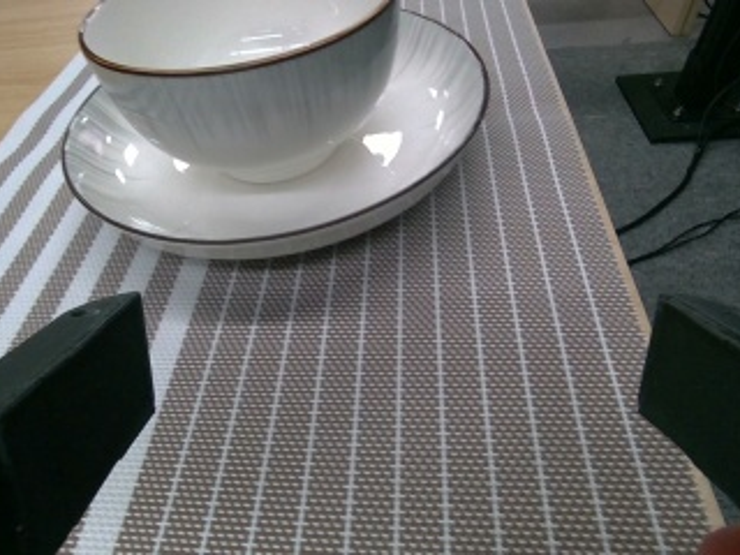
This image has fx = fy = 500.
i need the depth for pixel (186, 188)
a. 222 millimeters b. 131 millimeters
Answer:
a.
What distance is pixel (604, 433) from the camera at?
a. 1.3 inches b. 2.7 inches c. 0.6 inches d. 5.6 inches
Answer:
d.
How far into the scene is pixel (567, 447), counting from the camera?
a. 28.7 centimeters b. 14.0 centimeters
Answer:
b.
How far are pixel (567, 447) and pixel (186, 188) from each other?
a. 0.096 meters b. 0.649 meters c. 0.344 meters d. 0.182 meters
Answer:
d.
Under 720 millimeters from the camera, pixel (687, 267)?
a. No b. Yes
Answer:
a.
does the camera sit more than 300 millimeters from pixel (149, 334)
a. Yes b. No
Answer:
b.
